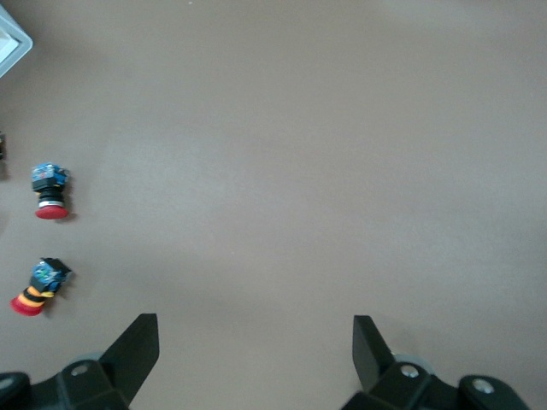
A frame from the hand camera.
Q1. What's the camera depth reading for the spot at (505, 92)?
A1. approximately 41 centimeters

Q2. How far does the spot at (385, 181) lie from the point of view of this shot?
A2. approximately 42 centimeters

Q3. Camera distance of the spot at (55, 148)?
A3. approximately 51 centimeters

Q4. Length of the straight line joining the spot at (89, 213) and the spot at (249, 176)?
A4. approximately 25 centimeters

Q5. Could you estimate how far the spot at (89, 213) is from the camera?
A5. approximately 48 centimeters

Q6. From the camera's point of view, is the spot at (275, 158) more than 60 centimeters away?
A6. no

